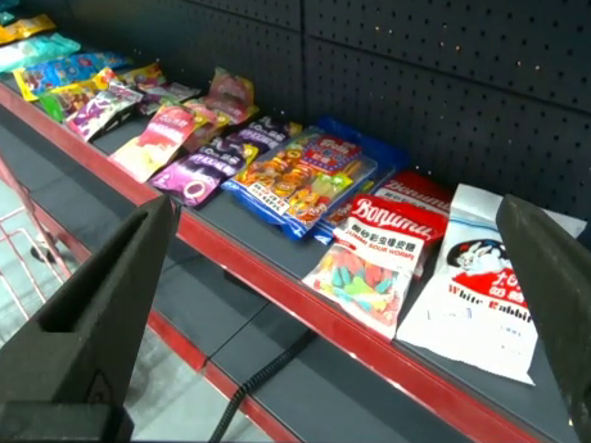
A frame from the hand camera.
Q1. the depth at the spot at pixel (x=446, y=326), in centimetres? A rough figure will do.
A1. I'd say 46 centimetres.

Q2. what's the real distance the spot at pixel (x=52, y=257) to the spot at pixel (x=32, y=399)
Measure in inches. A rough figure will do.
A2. That's roughly 52 inches.

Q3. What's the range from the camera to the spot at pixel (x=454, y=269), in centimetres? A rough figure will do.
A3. Estimated at 48 centimetres.

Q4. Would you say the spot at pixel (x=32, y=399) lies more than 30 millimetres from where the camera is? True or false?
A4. True.

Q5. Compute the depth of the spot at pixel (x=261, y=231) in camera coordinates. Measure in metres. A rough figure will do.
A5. Estimated at 0.59 metres.

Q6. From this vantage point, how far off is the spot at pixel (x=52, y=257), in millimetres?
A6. About 1206 millimetres from the camera.

